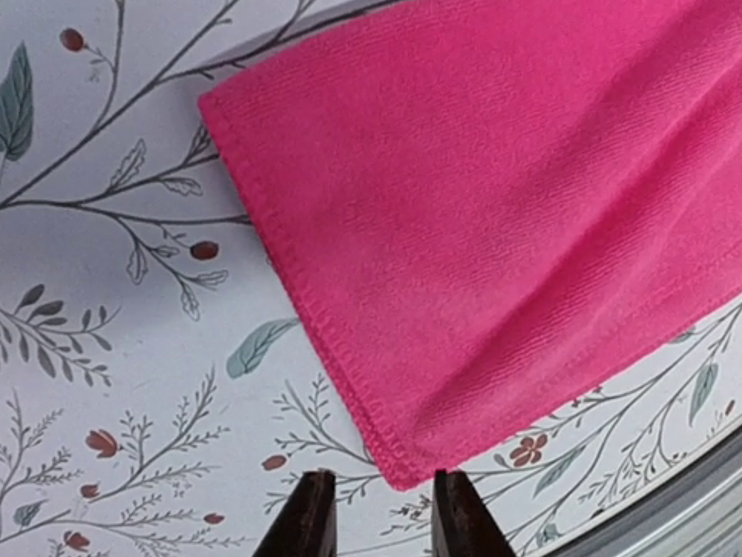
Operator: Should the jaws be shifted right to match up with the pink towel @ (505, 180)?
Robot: yes
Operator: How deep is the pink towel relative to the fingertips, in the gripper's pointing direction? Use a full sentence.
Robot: Moving straight along its axis, the tool tip reaches the level of the pink towel after 8 centimeters.
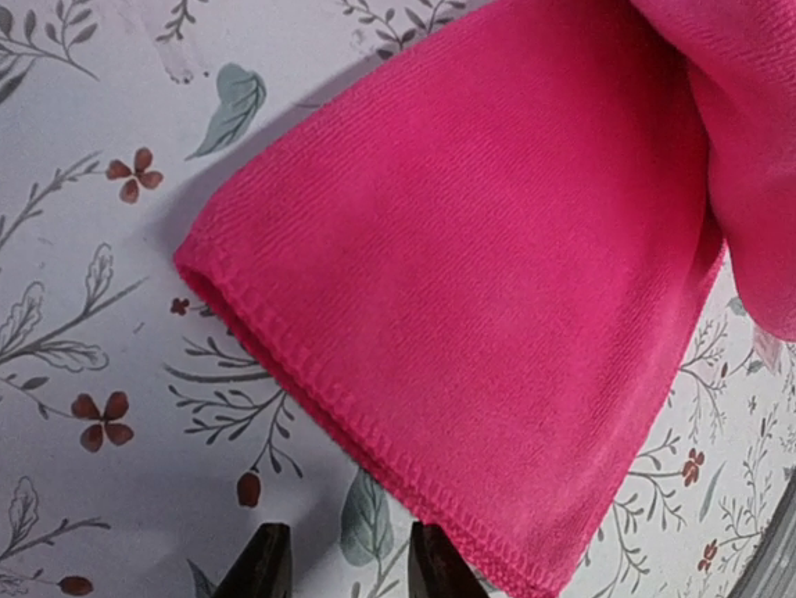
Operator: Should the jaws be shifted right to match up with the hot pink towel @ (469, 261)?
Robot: yes
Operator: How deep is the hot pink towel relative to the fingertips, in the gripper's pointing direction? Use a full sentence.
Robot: Moving straight along its axis, the tool tip reaches the level of the hot pink towel after 5 centimeters.
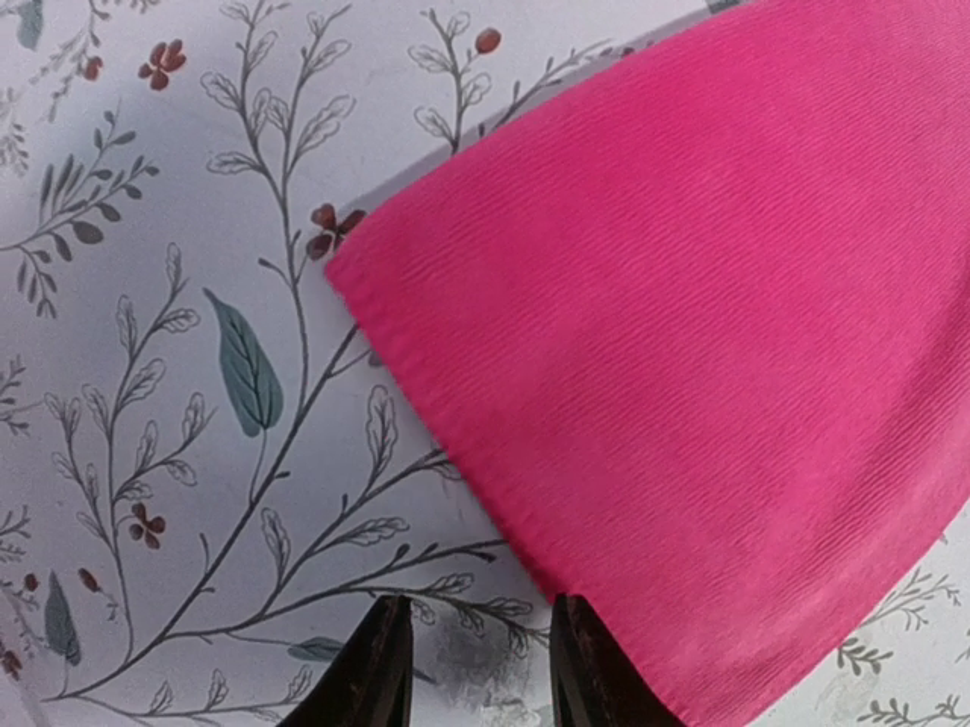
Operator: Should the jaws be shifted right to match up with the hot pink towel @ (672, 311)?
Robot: yes
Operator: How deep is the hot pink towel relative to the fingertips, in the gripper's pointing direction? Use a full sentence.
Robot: Moving straight along its axis, the tool tip reaches the level of the hot pink towel after 4 centimeters.
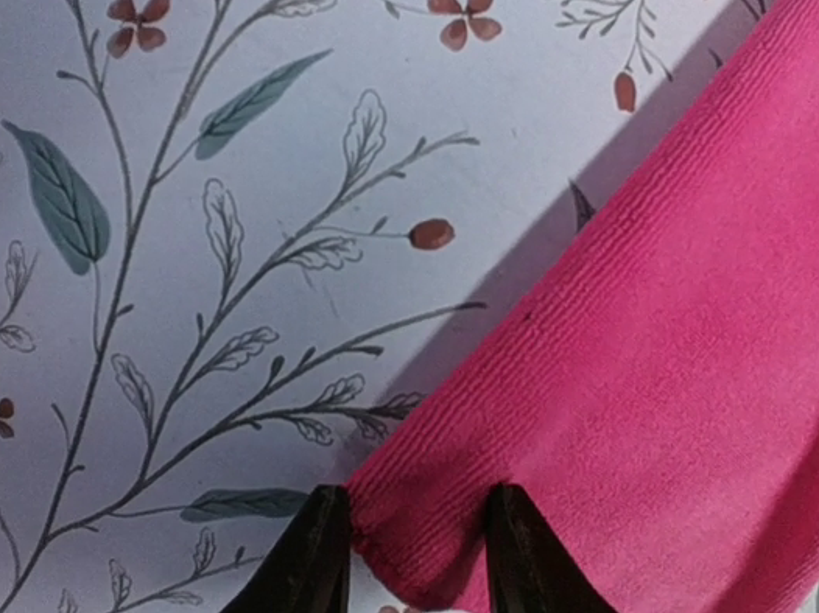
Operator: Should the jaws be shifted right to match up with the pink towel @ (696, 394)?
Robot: yes
